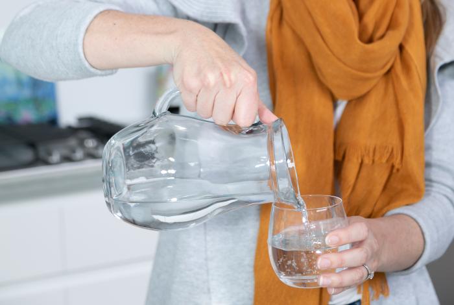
Input: Checking: how far is pixel (429, 86) from my camera right now? Give it in m. Roughly is fine. Tell me briefly.
Output: About 1.4 metres.
Input: Checking: how far is the glass of water at (303, 238) from my camera right now? Give it in m. Roughly is fine. Tell me briefly.
Output: 1.1 metres.
Input: What's the range from the camera to pixel (124, 52)? Give it in m. Roughly is fine. Tell me briefly.
Output: Maybe 1.1 metres.
Input: Of pixel (301, 134) and the glass pitcher at (194, 169), which one is farther from the camera? Answer in a sentence.
Output: I think pixel (301, 134).
